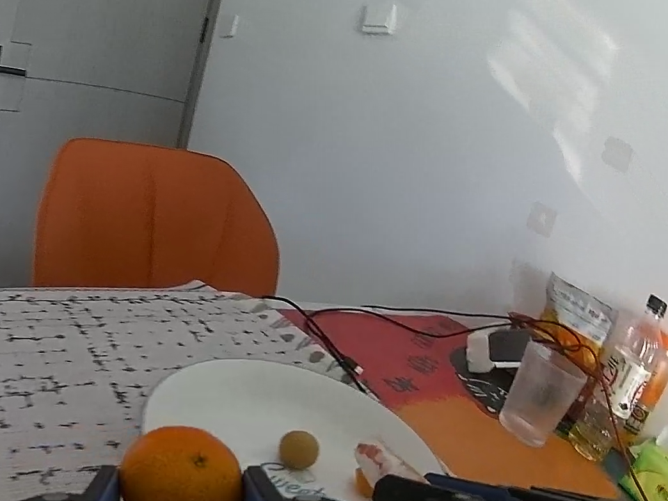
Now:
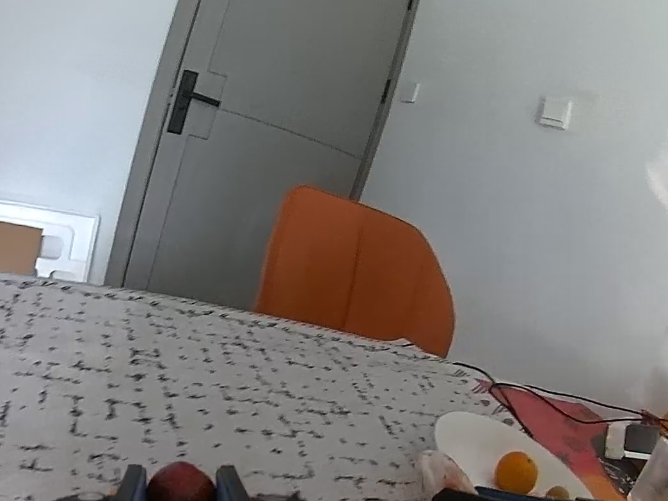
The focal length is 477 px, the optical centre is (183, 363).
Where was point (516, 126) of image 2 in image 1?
[338, 40]
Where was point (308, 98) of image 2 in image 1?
[120, 51]
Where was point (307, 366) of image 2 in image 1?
[33, 339]
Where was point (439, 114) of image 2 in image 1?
[258, 43]
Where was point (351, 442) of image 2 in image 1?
[54, 424]
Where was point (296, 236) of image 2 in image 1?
[68, 193]
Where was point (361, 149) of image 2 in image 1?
[183, 93]
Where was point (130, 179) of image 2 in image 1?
out of view
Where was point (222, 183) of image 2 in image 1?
[40, 153]
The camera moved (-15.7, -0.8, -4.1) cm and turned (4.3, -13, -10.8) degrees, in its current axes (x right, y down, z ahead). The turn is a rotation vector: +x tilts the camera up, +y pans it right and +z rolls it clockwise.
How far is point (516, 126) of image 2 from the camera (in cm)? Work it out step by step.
Same point in image 1: (338, 40)
Lens distortion: too large to triangulate
Depth by eye ≈ 96.9 cm
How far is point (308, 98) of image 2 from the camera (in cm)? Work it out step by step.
Same point in image 1: (120, 51)
Lens distortion: too large to triangulate
Depth by eye ≈ 152.8 cm
